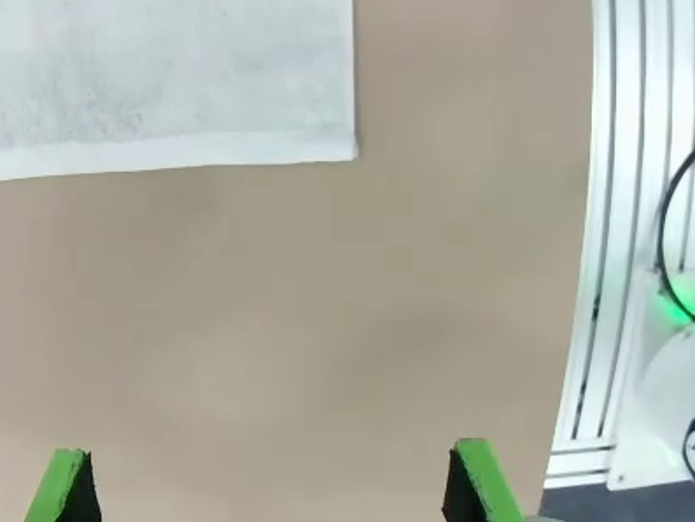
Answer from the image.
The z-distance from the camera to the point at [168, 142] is three hundred sixty-four millimetres.
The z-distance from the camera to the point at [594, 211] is five hundred thirty-four millimetres.
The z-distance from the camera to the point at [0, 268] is three hundred eighty-two millimetres.
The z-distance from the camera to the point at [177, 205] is three hundred seventy-six millimetres.
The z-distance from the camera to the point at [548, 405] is four hundred twenty-nine millimetres.
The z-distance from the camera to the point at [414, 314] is four hundred four millimetres.
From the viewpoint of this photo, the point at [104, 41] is three hundred forty-two millimetres away.
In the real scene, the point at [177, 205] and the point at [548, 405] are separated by two hundred eighty-seven millimetres, point to point.
